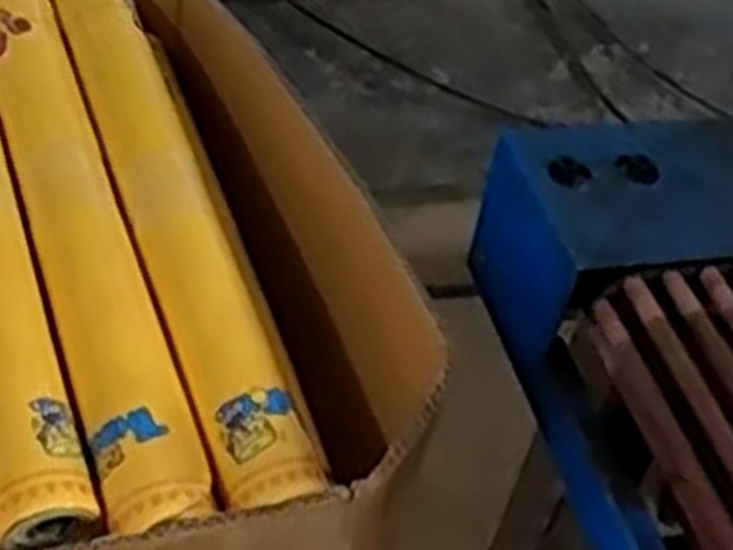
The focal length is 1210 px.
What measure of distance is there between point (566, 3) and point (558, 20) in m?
0.024

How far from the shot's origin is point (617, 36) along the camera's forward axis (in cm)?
172.3

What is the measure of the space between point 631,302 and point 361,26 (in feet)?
3.048

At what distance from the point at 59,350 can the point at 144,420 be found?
8.2cm

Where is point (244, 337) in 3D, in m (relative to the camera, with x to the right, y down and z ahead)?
(-0.074, 0.038, 0.732)

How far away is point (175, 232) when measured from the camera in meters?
0.789

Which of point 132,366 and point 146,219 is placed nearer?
point 132,366

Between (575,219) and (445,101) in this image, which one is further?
(445,101)

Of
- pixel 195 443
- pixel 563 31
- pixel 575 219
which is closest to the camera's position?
pixel 195 443

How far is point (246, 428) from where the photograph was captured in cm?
70.1

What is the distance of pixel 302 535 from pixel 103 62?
42.7 centimetres

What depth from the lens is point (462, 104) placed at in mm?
1715

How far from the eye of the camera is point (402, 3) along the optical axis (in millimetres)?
1594

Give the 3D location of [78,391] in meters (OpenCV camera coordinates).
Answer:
(-0.170, 0.069, 0.709)

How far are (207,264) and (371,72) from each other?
928 mm

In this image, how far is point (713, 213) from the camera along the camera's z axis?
79.6 cm

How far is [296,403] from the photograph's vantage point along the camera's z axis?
73.1cm

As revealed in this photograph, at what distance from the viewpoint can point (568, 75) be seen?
173.0cm

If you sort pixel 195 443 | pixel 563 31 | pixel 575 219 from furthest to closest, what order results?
pixel 563 31 → pixel 575 219 → pixel 195 443

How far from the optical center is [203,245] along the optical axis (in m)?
0.772

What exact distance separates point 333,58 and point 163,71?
2.259 ft

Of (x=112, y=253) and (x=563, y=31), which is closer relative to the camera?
(x=112, y=253)

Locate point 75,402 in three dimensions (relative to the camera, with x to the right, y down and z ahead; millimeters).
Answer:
(-170, 75, 703)
